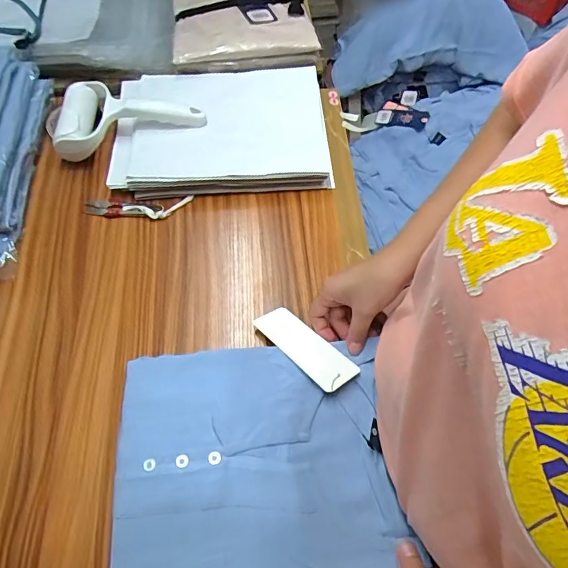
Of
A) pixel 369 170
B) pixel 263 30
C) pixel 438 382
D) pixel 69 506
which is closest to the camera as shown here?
pixel 438 382

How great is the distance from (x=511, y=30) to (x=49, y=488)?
1228mm

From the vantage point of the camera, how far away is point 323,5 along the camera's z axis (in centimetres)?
189.3

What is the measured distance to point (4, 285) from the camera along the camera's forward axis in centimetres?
50.3

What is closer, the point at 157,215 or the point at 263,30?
the point at 157,215

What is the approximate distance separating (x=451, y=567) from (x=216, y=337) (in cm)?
29.8

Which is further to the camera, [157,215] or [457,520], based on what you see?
[157,215]

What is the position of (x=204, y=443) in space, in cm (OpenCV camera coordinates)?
(-7.2, 14.4, 39.6)

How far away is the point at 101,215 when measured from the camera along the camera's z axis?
0.561m

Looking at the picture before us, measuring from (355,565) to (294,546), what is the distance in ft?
0.170

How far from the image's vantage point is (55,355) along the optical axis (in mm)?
472

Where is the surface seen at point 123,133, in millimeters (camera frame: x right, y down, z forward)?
(-224, -211, 611)

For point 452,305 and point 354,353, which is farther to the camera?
point 354,353

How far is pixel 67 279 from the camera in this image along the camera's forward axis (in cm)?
51.9

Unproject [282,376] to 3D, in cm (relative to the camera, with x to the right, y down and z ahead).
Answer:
(-0.2, 9.2, 43.3)

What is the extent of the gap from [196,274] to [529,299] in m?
0.398

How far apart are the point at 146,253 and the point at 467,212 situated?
1.355 ft

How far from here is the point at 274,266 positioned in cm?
53.1

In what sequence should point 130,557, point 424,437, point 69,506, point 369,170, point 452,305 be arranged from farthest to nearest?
point 369,170 > point 69,506 > point 130,557 > point 424,437 > point 452,305

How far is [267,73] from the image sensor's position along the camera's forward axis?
0.646 m

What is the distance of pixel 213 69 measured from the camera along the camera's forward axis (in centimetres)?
64.6

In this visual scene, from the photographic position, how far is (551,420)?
0.168 m

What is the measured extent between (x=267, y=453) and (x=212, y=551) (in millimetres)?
88
